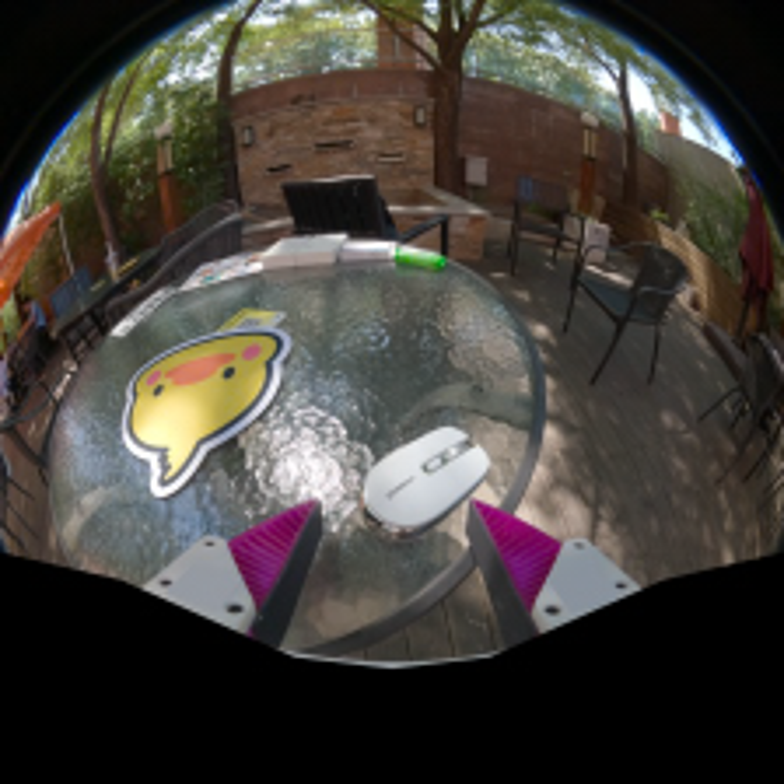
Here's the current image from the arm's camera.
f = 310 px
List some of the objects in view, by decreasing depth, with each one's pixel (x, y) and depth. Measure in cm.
1. white box: [474, 166], 331.4 cm
2. black metal chair: [558, 197], 204.9 cm
3. black metal chair: [355, 204], 90.3 cm
4. black metal chair: [222, 239], 78.7 cm
5. white box: [288, 253], 52.5 cm
6. green marker: [407, 257], 51.6 cm
7. yellow duck mouse pad: [194, 397], 28.5 cm
8. white computer mouse: [421, 481], 19.7 cm

